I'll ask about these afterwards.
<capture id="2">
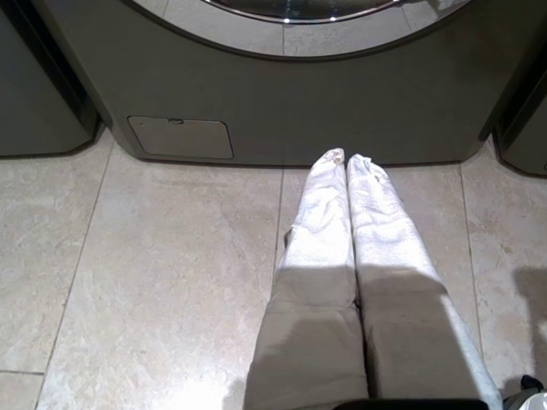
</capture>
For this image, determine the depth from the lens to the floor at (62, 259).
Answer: 81.8 cm
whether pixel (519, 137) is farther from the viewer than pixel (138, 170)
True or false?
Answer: false
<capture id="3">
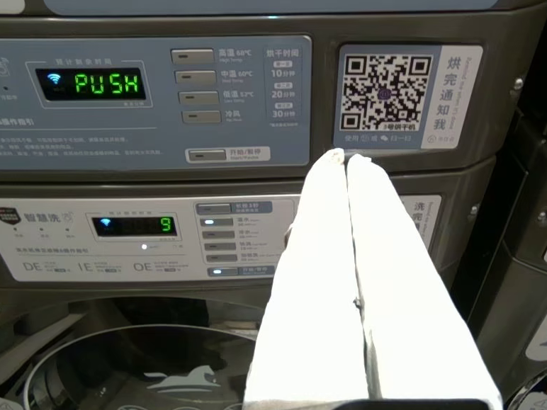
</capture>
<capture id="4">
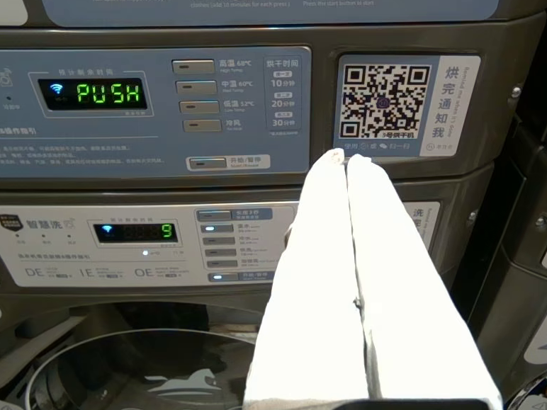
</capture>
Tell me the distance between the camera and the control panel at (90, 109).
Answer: 33.7 cm
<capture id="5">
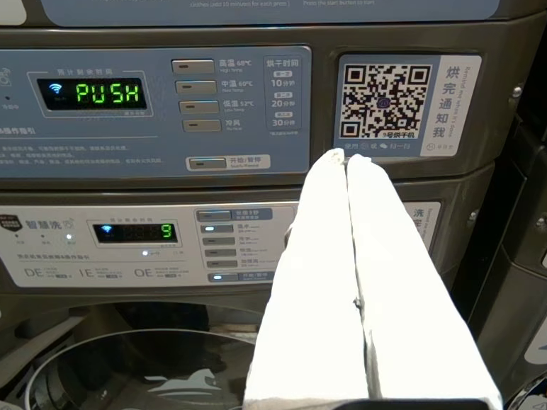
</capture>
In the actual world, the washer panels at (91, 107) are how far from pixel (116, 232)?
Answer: 12.6 cm
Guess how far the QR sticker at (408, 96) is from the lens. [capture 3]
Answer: 33.6 cm
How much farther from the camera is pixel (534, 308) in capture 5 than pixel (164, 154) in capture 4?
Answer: 14.1 cm
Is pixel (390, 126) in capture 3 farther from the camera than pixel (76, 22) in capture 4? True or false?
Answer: true
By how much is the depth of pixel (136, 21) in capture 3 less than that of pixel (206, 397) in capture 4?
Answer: 36.0 cm
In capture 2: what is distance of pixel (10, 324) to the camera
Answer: 77.8 cm
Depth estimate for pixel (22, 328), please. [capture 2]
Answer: 77.3 cm
